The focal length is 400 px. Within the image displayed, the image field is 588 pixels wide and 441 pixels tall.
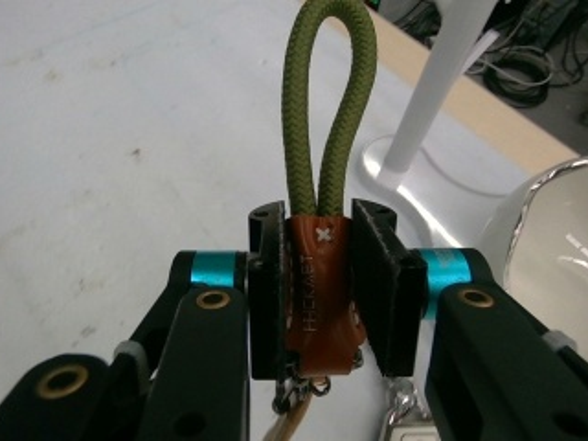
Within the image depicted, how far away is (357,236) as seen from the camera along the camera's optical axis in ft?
0.321

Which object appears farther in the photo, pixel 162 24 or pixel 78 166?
pixel 162 24

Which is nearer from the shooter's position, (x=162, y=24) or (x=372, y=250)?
(x=372, y=250)

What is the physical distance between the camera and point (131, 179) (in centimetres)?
30.5

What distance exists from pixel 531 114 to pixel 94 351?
56.01 inches

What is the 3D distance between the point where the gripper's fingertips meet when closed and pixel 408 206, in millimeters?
207

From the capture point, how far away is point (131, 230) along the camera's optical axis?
0.283 m

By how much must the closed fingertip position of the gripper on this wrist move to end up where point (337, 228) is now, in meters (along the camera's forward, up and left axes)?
(-0.012, 0.006, -0.007)

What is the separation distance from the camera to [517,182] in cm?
33.3

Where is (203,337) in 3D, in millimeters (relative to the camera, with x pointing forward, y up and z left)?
(59, -18, 14)

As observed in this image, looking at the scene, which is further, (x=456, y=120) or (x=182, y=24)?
(x=182, y=24)

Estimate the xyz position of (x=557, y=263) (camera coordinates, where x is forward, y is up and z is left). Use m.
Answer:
(0.270, -0.029, -0.174)

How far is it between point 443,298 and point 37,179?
0.323 m

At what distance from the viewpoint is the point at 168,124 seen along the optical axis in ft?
1.105

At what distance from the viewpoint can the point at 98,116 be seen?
0.335 m

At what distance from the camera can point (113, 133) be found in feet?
1.074

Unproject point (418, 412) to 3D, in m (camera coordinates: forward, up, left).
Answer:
(0.226, -0.108, -0.070)

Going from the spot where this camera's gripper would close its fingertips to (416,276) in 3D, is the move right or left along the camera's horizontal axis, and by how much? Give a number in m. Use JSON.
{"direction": "right", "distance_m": 0.019}

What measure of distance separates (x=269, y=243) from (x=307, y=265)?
0.017 m

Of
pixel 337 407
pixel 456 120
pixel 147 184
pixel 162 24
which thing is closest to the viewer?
pixel 337 407

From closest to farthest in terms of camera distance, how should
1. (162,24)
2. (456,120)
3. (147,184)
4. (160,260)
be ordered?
(160,260), (147,184), (456,120), (162,24)

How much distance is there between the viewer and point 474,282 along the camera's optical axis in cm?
8.0

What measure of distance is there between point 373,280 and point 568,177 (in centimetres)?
19.4

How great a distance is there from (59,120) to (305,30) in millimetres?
306

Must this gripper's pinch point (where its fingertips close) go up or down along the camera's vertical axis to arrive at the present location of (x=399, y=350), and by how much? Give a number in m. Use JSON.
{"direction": "down", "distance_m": 0.017}

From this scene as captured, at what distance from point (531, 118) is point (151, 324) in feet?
4.818

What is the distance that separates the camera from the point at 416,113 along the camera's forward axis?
0.255m
